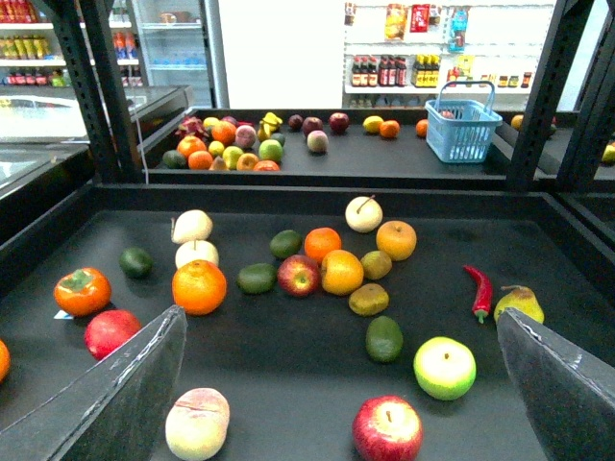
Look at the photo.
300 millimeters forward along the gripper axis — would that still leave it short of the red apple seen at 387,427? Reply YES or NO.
NO.
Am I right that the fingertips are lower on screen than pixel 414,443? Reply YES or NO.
NO.
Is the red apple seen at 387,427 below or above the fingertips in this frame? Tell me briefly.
The red apple seen at 387,427 appears below the fingertips in the frame.
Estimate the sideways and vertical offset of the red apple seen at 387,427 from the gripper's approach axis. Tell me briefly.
The gripper should go 83 millimeters right and 340 millimeters down.
